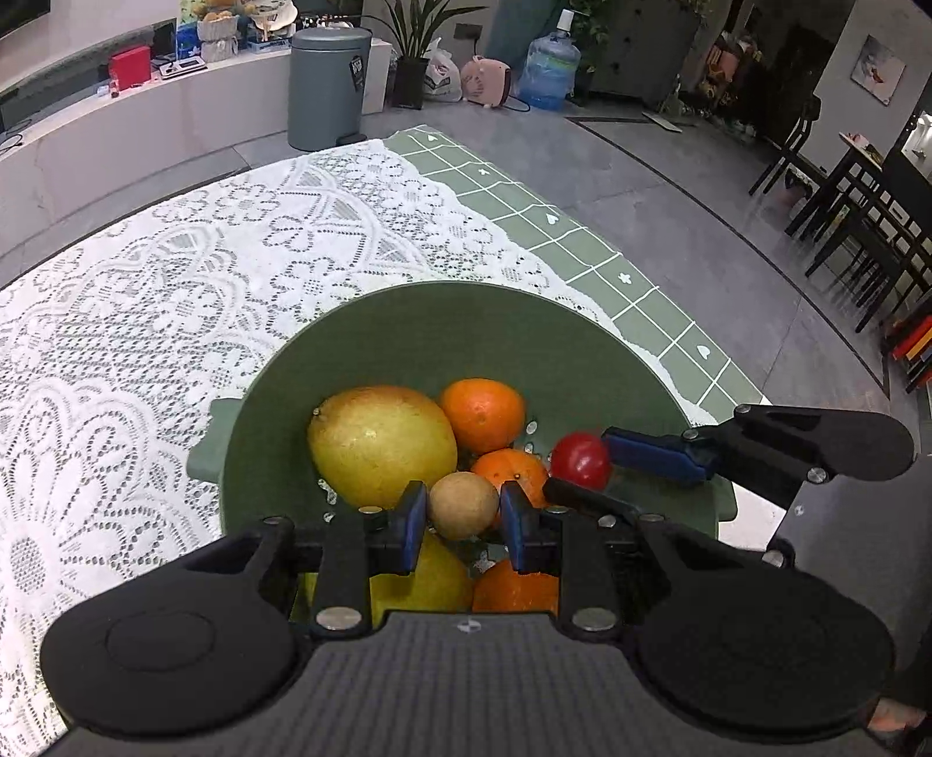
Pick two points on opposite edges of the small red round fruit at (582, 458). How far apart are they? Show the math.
Real size ≈ 2.9 cm
Opposite edges: (552, 449), (612, 468)
Apparent size = √((612 − 552)² + (468 − 449)²) = 63 px
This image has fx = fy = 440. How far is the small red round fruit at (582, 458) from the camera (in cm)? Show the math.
Distance = focal length × real size / apparent size = 440 × 2.9 / 63 = 20.3 cm
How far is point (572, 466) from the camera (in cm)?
18.6
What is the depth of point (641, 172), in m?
1.664
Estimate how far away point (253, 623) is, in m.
0.054
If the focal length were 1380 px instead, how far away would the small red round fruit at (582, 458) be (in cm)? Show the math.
Distance = focal length × real size / apparent size = 1380 × 2.9 / 63 = 63.5 cm
